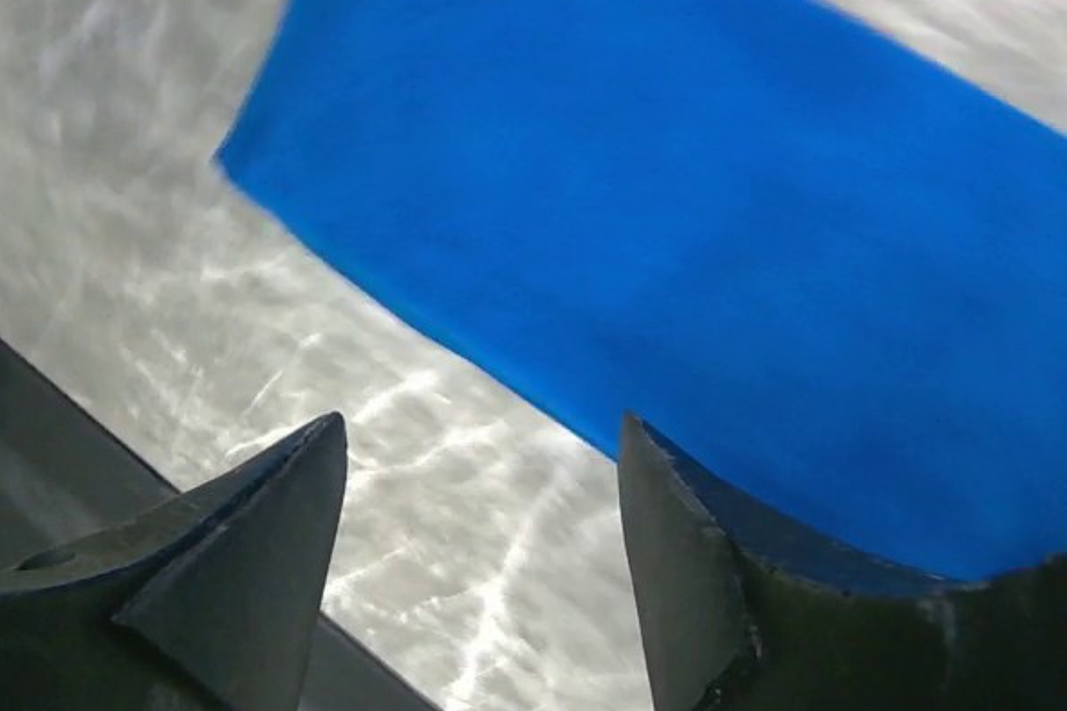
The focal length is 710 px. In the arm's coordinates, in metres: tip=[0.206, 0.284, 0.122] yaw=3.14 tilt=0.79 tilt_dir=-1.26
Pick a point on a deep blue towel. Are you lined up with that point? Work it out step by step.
Deep blue towel: at (623, 168)
Going straight down, the gripper lands at: (582, 362)
Error right in the picture ≈ 0.014 m
Error up in the picture ≈ 0.065 m
Picture right, in the arm's axes = (cos(yaw), sin(yaw)) = (cos(3.14), sin(3.14)) = (-1.000, 0.002)
Picture up, in the arm's axes = (-sin(yaw), cos(yaw)) = (-0.002, -1.000)
Move = error right · picture right + error up · picture up = 0.014 · (-1.000, 0.002) + 0.065 · (-0.002, -1.000) = (-0.014, -0.065) m
Target = tip + move = (0.206, 0.284) + (-0.014, -0.065) = (0.192, 0.219) m
Distance to move = √((-0.014)² + (-0.065)²) = 0.066 m
Lined up (within 0.02 m)? 0.066 ≥ 0.02, so no
